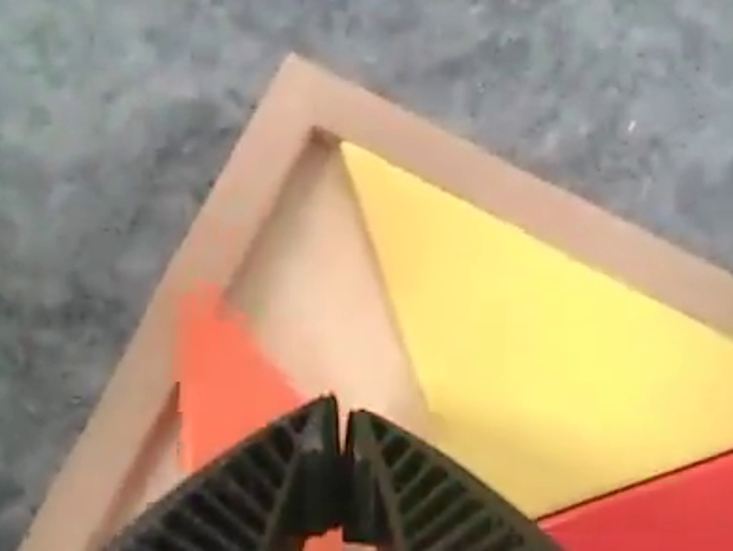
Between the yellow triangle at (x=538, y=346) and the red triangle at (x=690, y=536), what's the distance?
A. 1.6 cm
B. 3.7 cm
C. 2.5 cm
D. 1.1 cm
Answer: B.
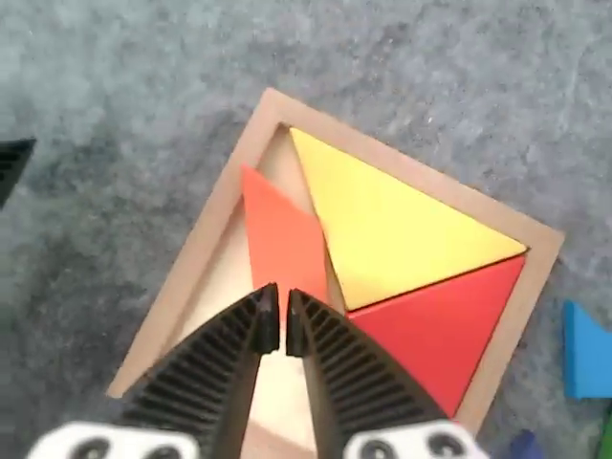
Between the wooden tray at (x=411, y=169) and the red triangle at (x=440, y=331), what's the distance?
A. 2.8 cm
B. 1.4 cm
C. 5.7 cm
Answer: C.
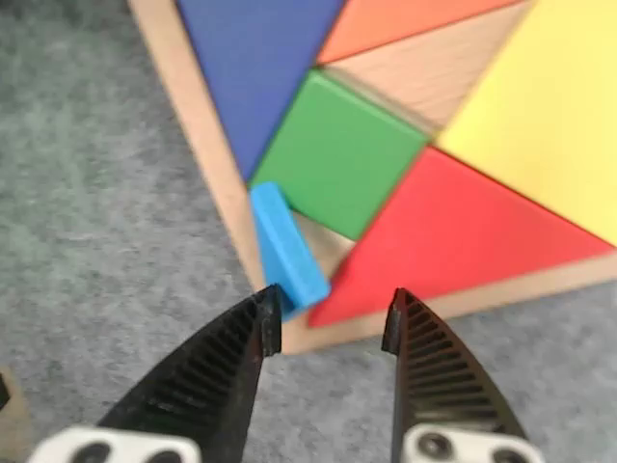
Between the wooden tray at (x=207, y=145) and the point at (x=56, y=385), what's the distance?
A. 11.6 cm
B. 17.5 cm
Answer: A.
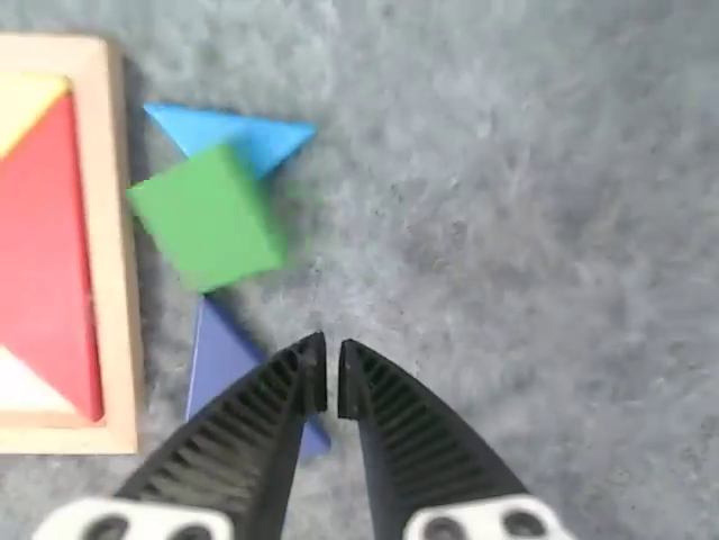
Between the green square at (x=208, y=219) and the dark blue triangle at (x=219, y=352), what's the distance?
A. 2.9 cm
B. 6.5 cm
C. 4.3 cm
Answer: C.
